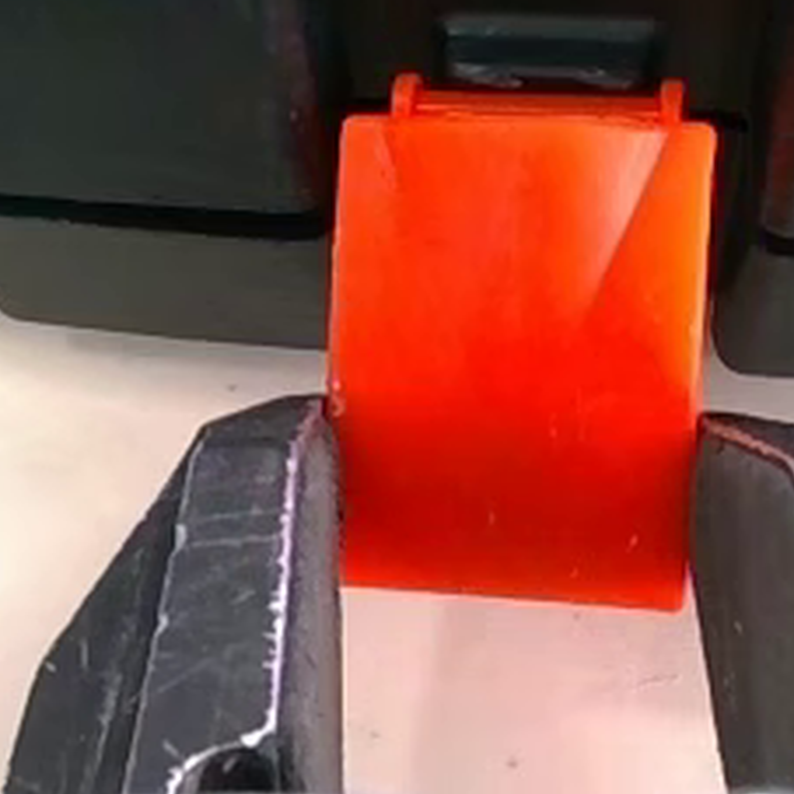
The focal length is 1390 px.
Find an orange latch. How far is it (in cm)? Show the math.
Pixel: (519, 299)
Edges: (499, 594), (532, 95)
Size in pixels = √((532 − 499)² + (594 − 95)²) = 500 px
Actual size ≈ 3.7 cm
Distance = focal length × actual size ÷ size in pixels = 1390 × 3.7 ÷ 500 = 10.3 cm
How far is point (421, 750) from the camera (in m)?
0.12
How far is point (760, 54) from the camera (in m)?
0.10
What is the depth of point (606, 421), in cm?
10.2
